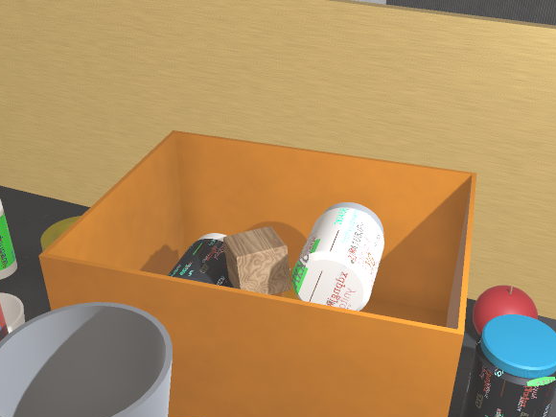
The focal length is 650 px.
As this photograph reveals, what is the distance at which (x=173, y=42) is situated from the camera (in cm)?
116.4

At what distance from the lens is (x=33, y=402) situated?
33.7cm

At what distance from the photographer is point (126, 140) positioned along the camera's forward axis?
131.8cm

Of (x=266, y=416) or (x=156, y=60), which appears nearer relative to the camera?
(x=266, y=416)

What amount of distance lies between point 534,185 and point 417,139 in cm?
20.2

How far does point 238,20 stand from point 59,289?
0.608m

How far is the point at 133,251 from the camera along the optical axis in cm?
81.5

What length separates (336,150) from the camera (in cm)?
113.9

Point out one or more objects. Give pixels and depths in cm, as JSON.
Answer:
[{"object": "block", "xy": [258, 261], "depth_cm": 68.8}, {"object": "jar", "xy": [340, 258], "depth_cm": 63.7}]

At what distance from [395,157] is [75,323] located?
2.722 feet

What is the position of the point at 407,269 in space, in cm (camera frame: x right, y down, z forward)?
(17.7, 8.3, 87.8)

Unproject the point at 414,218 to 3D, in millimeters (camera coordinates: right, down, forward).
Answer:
(177, 12, 834)

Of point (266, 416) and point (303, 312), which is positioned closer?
point (303, 312)

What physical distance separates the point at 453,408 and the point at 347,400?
20.0 cm

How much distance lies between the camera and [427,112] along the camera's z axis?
103.8cm

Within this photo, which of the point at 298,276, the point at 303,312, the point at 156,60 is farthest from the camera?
the point at 156,60

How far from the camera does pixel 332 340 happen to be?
1.916 ft

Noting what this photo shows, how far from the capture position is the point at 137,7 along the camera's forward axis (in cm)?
115.9
